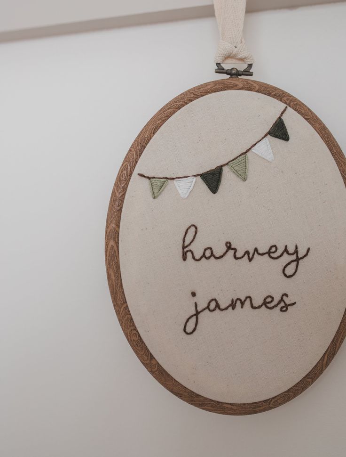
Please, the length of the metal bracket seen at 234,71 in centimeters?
roughly 2.4 cm
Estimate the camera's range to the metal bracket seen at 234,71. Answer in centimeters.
roughly 33.1 cm
